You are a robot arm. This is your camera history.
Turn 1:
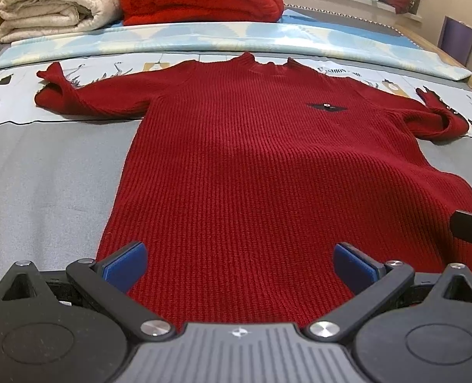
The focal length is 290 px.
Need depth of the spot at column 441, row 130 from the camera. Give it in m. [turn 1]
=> about 0.456 m
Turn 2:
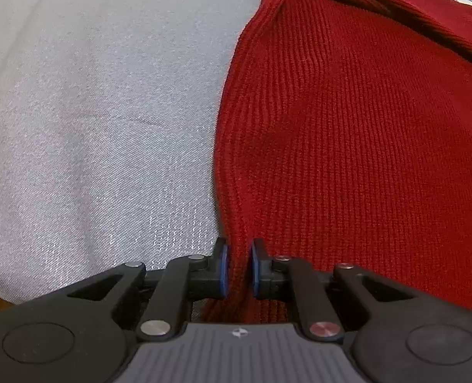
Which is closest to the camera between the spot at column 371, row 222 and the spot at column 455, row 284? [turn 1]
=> the spot at column 455, row 284
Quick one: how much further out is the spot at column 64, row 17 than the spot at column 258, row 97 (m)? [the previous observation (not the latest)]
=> about 0.306 m
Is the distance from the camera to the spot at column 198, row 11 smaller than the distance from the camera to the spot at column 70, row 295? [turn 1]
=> no
